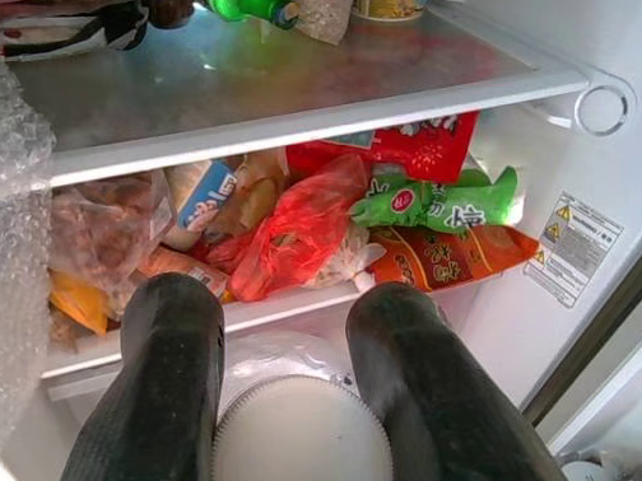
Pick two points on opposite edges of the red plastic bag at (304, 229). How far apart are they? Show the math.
Real size ~ 18.0 cm
Edges: (230, 288), (367, 181)
Size in the image = sqrt((367 - 230)**2 + (288 - 181)**2) = 174 px
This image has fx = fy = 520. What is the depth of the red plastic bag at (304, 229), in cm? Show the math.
Distance from the camera = focal length * real size / size in the image = 520 * 18.0 / 174 = 53.8 cm
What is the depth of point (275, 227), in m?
0.538
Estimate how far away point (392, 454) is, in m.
0.076
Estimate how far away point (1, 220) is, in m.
0.311
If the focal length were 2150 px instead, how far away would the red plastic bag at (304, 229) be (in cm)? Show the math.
Distance from the camera = focal length * real size / size in the image = 2150 * 18.0 / 174 = 222.4 cm
